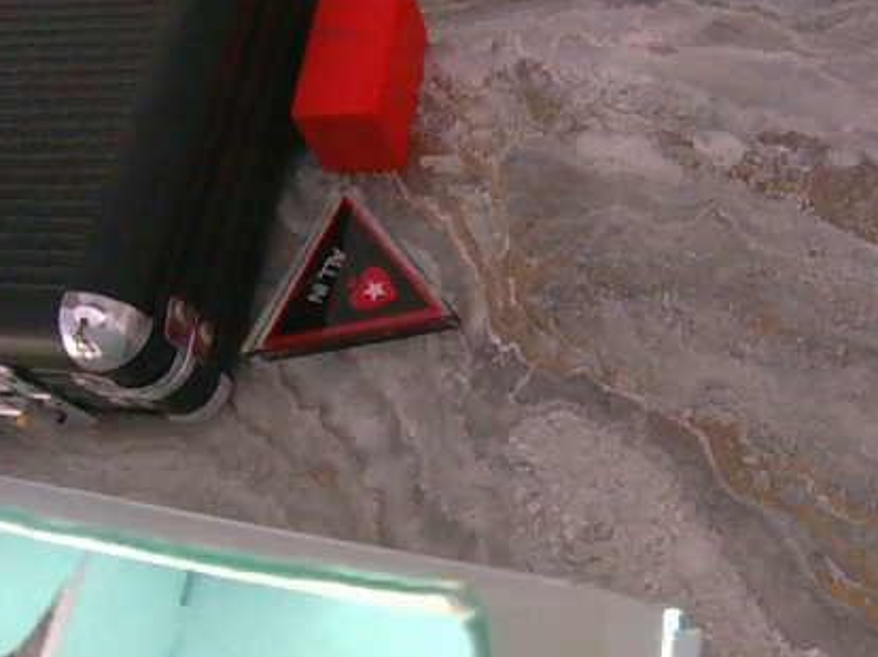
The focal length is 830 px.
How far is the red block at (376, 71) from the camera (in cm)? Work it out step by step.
Real size ≈ 4.1 cm
Edge pixels: (303, 58), (422, 79)
Size in pixels = √((422 − 303)² + (79 − 58)²) = 121 px
Distance = focal length × real size / size in pixels = 830 × 4.1 / 121 = 28.1 cm
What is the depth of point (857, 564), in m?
0.222
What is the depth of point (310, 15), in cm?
28.2
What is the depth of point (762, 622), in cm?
22.1
